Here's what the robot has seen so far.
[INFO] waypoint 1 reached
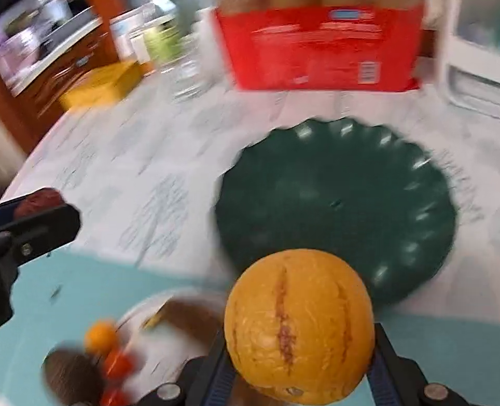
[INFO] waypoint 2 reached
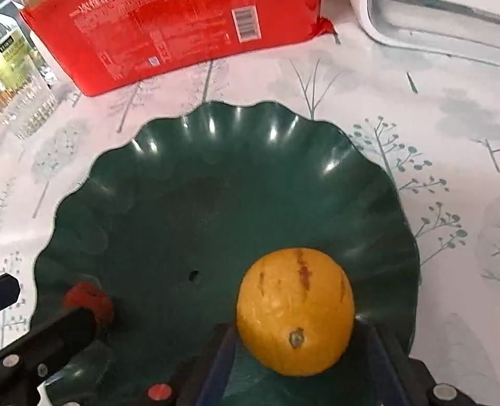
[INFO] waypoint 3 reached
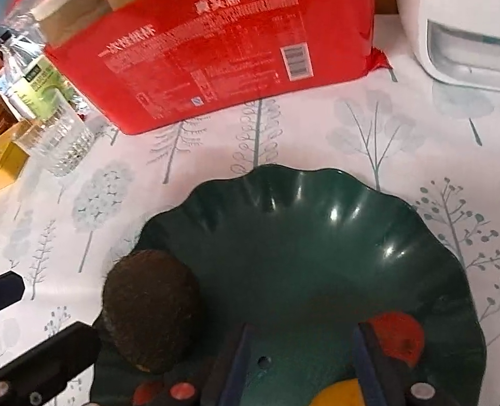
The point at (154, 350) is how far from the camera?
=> ~15.4 cm
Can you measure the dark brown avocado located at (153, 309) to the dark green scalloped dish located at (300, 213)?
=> ~10.7 cm
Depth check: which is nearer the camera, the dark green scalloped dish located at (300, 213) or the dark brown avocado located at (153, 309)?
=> the dark brown avocado
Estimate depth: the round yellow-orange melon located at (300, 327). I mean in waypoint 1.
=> ~7.7 cm
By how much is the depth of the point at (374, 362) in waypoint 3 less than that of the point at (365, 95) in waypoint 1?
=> 35.6 cm
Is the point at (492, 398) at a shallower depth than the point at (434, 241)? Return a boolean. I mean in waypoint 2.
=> true
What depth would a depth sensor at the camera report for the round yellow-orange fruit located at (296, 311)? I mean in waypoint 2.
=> ~10.4 cm
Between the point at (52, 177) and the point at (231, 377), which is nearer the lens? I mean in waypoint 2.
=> the point at (231, 377)
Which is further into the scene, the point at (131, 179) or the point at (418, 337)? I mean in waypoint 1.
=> the point at (131, 179)
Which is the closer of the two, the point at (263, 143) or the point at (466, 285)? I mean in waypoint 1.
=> the point at (466, 285)
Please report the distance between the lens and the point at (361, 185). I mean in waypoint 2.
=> ~17.0 cm
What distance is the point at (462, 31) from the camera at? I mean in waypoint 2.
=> ~23.5 cm
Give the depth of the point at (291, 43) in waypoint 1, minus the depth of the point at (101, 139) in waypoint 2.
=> 11.6 cm
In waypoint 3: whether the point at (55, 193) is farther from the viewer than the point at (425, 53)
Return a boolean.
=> true
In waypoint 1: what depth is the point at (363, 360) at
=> ~8.1 cm
